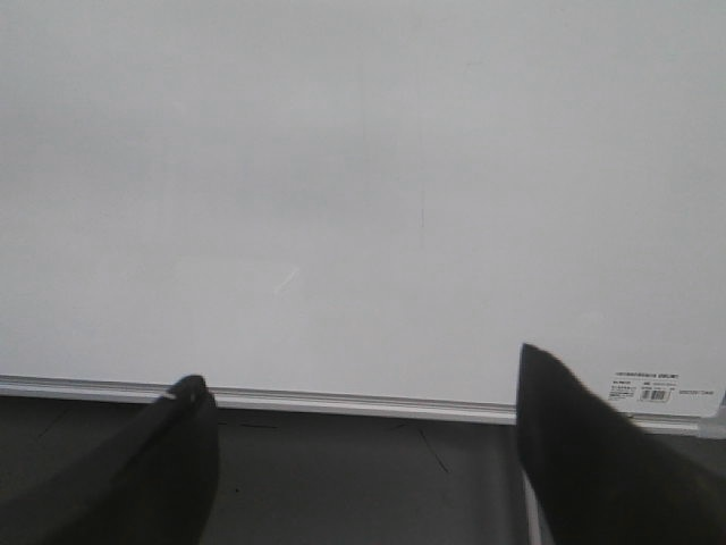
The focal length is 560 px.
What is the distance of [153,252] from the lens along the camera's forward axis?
37.0 centimetres

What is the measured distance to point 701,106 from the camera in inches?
12.52

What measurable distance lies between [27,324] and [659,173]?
1.412 ft

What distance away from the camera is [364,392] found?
0.421 m

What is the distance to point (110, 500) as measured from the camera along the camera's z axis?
0.235 ft

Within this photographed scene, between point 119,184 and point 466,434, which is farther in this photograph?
point 466,434

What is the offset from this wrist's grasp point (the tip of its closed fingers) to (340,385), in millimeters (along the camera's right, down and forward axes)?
(-17, 62, 302)

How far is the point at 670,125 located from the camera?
0.324 meters

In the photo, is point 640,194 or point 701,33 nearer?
point 701,33

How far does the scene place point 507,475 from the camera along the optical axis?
1.062 meters

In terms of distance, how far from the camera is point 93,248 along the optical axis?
37.0cm

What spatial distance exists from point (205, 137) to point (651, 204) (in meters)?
0.274

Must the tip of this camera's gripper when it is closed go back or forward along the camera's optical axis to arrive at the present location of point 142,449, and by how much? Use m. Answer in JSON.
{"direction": "back", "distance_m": 0.033}

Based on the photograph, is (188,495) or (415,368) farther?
(415,368)

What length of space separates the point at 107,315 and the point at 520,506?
894mm

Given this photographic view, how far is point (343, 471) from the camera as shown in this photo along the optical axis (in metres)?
1.050

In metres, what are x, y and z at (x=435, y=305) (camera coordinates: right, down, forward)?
(0.052, 0.032, 0.384)

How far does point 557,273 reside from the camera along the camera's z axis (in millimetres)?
370

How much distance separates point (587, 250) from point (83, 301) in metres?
0.341

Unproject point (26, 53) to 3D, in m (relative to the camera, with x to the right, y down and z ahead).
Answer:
(-0.185, -0.114, 0.314)

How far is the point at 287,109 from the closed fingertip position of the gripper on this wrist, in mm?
244

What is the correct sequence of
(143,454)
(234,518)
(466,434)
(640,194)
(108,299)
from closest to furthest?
(143,454), (640,194), (108,299), (234,518), (466,434)

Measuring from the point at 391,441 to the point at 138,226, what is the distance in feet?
2.755

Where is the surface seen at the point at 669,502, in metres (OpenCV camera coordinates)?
(0.037, 0.029, 0.067)

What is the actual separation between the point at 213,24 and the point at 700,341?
14.77 inches

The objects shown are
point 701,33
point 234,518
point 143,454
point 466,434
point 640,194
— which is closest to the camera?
point 143,454

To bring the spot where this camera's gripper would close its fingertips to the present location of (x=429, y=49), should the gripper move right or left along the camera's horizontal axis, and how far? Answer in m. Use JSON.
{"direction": "right", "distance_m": 0.035}
